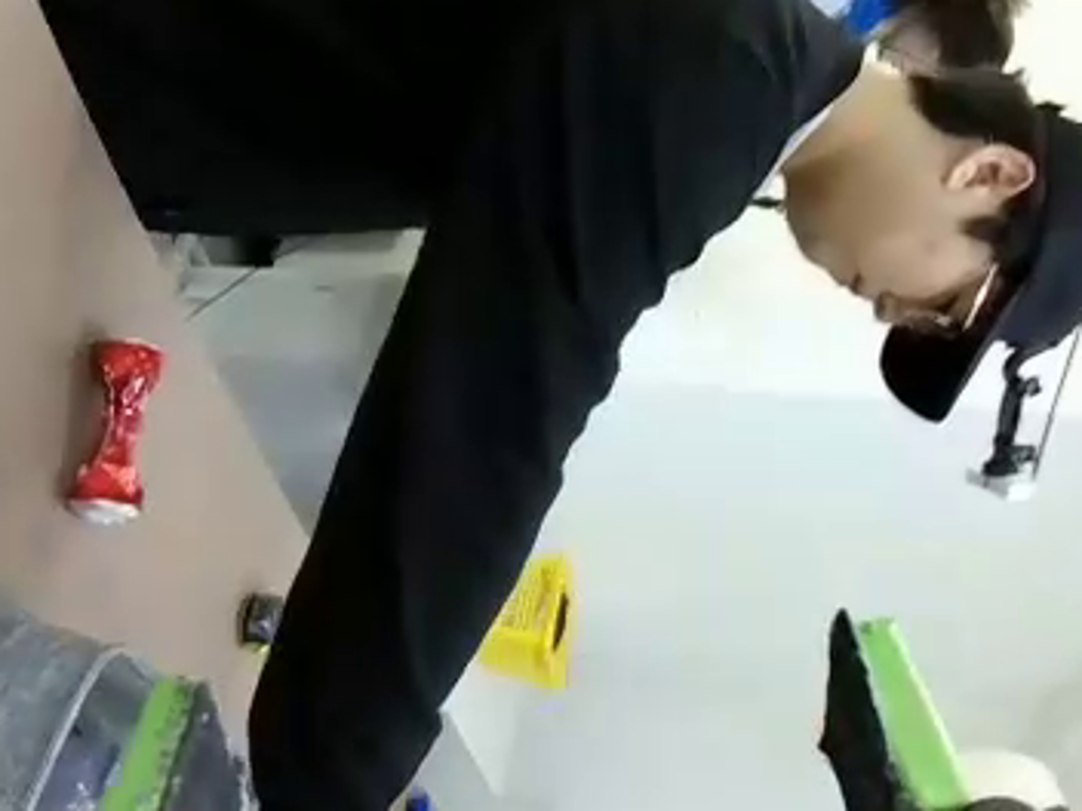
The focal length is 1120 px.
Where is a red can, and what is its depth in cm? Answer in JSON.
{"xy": [115, 431], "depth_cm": 73.3}
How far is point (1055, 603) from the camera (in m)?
2.989
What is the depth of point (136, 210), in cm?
81.2
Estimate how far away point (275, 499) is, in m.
1.106
